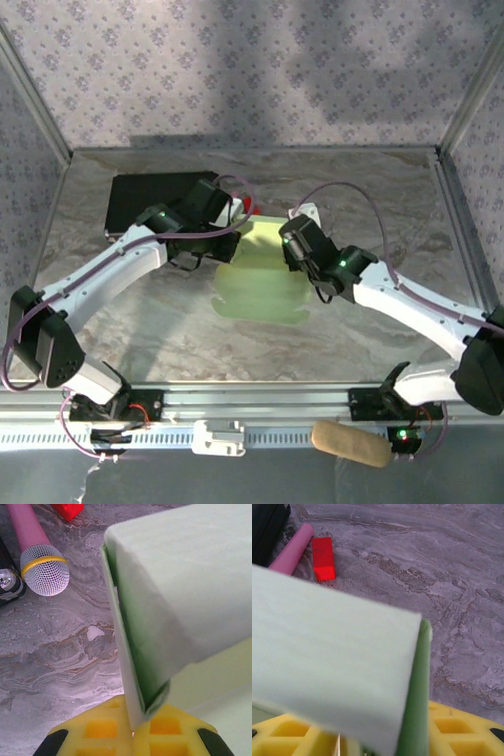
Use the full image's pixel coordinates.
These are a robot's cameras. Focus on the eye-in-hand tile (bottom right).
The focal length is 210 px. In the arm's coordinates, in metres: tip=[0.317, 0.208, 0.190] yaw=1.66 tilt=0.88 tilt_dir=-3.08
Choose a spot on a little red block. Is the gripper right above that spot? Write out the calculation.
Little red block: pixel (324, 558)
Where the gripper would land: (369, 719)
Gap right in the image ≈ -0.065 m
Gap up in the image ≈ 0.219 m
Image right, in the arm's axes = (cos(yaw), sin(yaw)) = (cos(1.66), sin(1.66)) = (-0.089, 0.996)
Image up, in the arm's axes = (-sin(yaw), cos(yaw)) = (-0.996, -0.089)
Move = gap right × image right + gap up × image up = -0.065 × (-0.089, 0.996) + 0.219 × (-0.996, -0.089) = (-0.212, -0.084) m
Target = tip + move = (0.317, 0.208) + (-0.212, -0.084) = (0.105, 0.124) m
Length of the move = √((-0.212)² + (-0.084)²) = 0.228 m
Lined up (within 0.02 m)? 0.228 ≥ 0.02, so no
